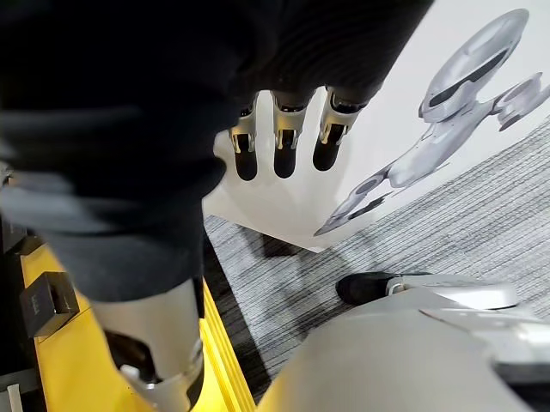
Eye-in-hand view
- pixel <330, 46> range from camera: 6 centimetres
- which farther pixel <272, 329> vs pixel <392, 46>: Pixel <272, 329>
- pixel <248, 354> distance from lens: 62 centimetres
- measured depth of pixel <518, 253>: 45 centimetres
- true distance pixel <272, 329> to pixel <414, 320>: 49 centimetres
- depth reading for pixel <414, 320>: 15 centimetres
